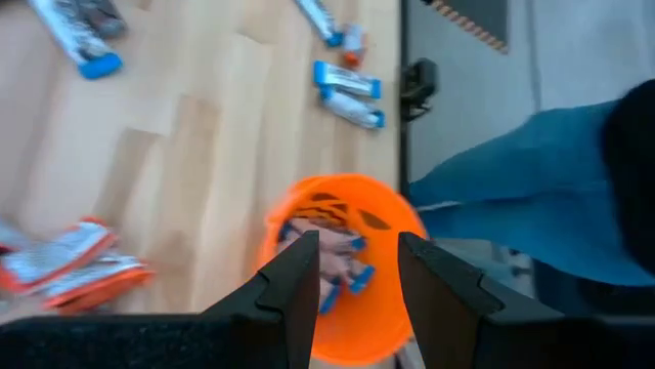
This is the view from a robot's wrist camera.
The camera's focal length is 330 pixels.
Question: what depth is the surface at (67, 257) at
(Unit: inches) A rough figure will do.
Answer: 10

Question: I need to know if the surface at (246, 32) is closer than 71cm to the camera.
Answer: yes

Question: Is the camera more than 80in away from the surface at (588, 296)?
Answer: no

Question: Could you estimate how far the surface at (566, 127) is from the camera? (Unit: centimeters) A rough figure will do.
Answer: 72

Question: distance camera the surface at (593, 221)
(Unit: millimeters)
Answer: 655

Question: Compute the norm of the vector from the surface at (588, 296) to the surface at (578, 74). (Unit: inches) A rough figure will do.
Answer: 85

